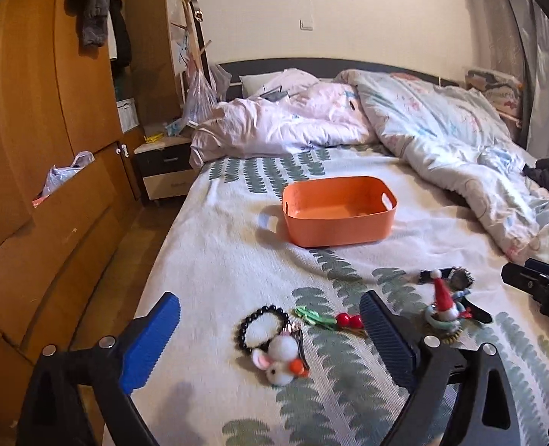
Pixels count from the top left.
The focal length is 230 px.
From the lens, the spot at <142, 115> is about 138.9 centimeters away.
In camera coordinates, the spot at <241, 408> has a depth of 18.2 centimeters.
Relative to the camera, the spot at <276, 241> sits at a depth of 40.6 centimeters.
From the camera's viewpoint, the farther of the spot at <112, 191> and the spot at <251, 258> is the spot at <112, 191>.
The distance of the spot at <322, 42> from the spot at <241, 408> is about 180.0 centimeters.
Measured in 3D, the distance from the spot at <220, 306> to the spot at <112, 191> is 91.6 centimeters.
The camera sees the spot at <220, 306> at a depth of 29.8 centimeters.
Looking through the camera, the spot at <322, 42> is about 122.8 centimeters away.
